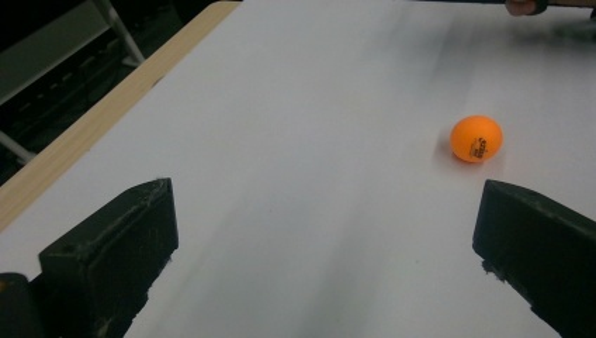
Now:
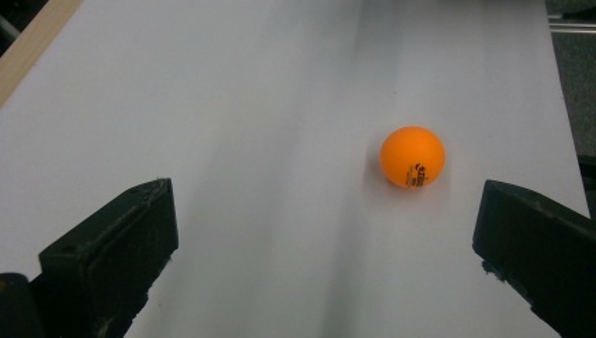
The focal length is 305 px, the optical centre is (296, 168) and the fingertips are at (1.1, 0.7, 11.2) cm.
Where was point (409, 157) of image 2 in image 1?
[474, 134]
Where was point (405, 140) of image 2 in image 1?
[472, 123]
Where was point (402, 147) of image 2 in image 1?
[469, 127]
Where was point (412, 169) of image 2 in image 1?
[476, 141]
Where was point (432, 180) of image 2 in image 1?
[490, 155]
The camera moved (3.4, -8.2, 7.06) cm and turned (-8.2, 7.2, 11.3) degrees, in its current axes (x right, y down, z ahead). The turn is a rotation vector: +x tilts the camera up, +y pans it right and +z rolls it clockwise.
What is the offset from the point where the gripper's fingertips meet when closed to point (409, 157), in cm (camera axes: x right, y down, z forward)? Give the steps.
Same point in image 1: (474, 134)
Lens distortion: small
Corrected for the turn = (474, 134) rotated by (8.2, -7.2, -11.3) degrees = (417, 62)
Disparity in y = 62 − 157 = -95 px
Pixels from centre = 62 − 168 = -106 px
Depth = (focal length × move down − pixels from centre × move ahead) / disparity = (305 × (-8.2) − (-106) × 7.06) / (-95) = (-2501 − (-748.36)) / (-95) = -1752.64 / (-95) = 18.4 cm
Right of the camera = (x − centre x) × depth / focal length = (409 − 296) × 18.4 / 305 = 6.8 cm
Down from the camera = (y − centre y) × depth / focal length = (157 − 168) × 18.4 / 305 = -0.7 cm
From the fingertips = (right, down, depth) − fingertips = (6.8, -0.7, 18.4) − (1.1, 0.7, 11.2) = (5.7, -1.4, 7.2) cm
Between the fingers? no
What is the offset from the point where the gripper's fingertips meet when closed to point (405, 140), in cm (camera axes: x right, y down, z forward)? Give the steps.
Same point in image 1: (472, 123)
Lens distortion: small
Corrected for the turn = (472, 123) rotated by (8.2, -7.2, -11.3) degrees = (414, 52)
Disparity in y = 52 − 140 = -88 px
Pixels from centre = 52 − 168 = -116 px
Depth = (focal length × move down − pixels from centre × move ahead) / disparity = (305 × (-8.2) − (-116) × 7.06) / (-88) = (-2501 − (-818.96)) / (-88) = -1682.04 / (-88) = 19.1 cm
Right of the camera = (x − centre x) × depth / focal length = (405 − 296) × 19.1 / 305 = 6.8 cm
Down from the camera = (y − centre y) × depth / focal length = (140 − 168) × 19.1 / 305 = -1.8 cm
From the fingertips = (right, down, depth) − fingertips = (6.8, -1.8, 19.1) − (1.1, 0.7, 11.2) = (5.7, -2.5, 7.9) cm
Between the fingers? no
